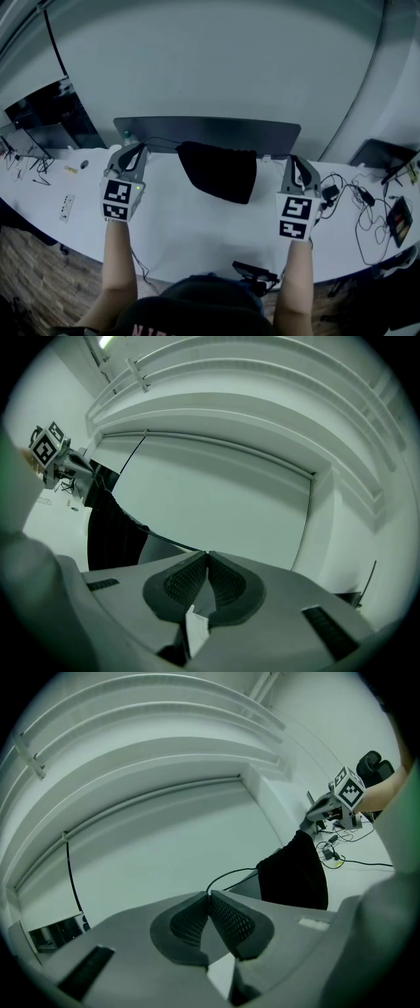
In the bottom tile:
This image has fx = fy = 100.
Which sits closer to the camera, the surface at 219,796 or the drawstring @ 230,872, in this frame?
drawstring @ 230,872
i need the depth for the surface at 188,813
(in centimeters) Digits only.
68.9
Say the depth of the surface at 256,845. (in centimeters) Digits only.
77.3
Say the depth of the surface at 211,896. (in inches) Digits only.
3.9
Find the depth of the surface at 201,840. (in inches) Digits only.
25.7
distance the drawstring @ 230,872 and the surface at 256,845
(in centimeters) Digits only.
33.3
